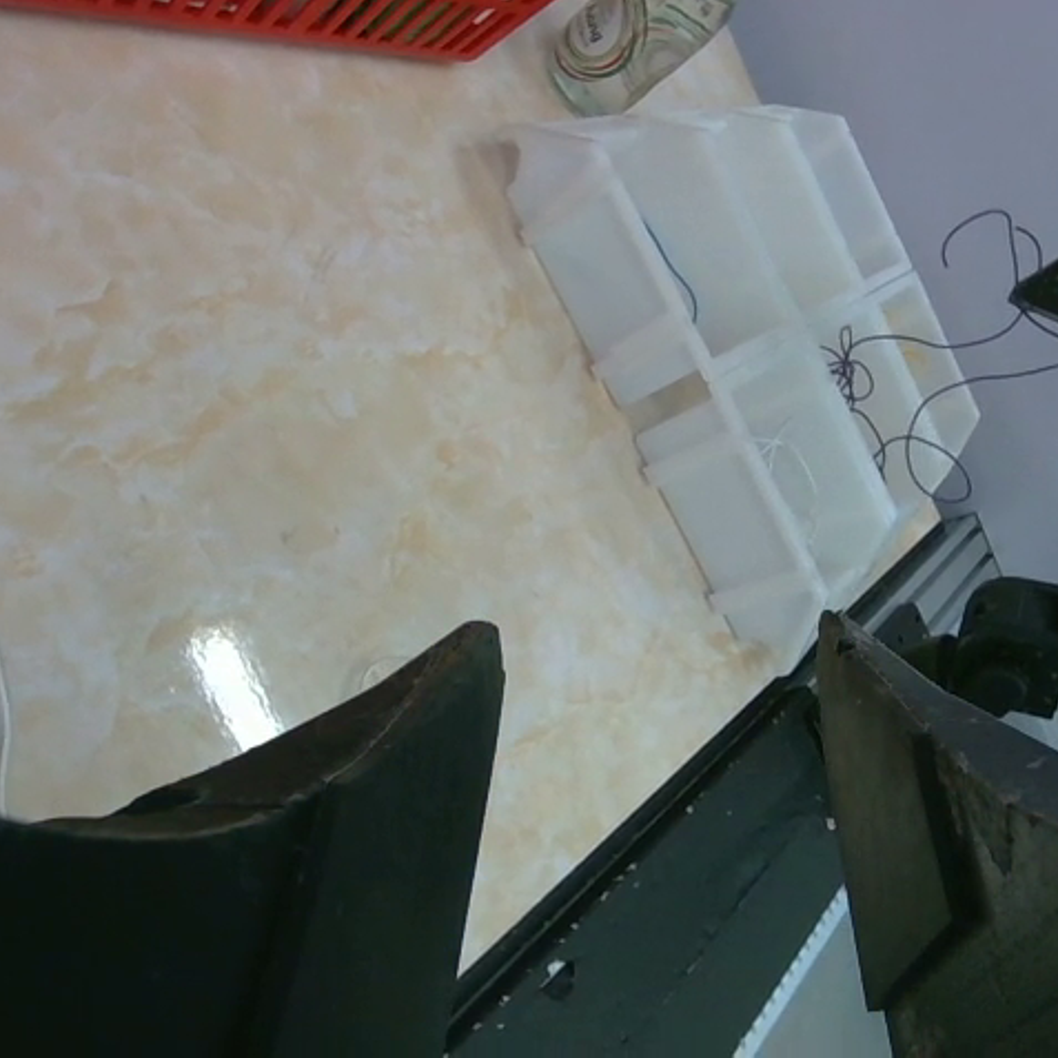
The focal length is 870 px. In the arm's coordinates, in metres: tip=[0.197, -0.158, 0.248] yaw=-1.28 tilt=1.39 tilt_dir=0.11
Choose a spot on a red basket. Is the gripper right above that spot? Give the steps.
Red basket: pixel (400, 25)
Going straight down, the gripper lands at: (185, 789)
Error right in the image ≈ 0.007 m
Error up in the image ≈ 0.378 m
Image right, in the arm's axes = (cos(yaw), sin(yaw)) = (cos(-1.28), sin(-1.28)) = (0.287, -0.958)
Image up, in the arm's axes = (-sin(yaw), cos(yaw)) = (0.958, 0.287)
Move = error right · image right + error up · image up = 0.007 · (0.287, -0.958) + 0.378 · (0.958, 0.287) = (0.364, 0.102) m
Goal = tip + move = (0.197, -0.158) + (0.364, 0.102) = (0.561, -0.056) m
Length of the move = √(0.364² + 0.102²) = 0.378 m
Lined up (within 0.02 m)? 0.378 ≥ 0.02, so no
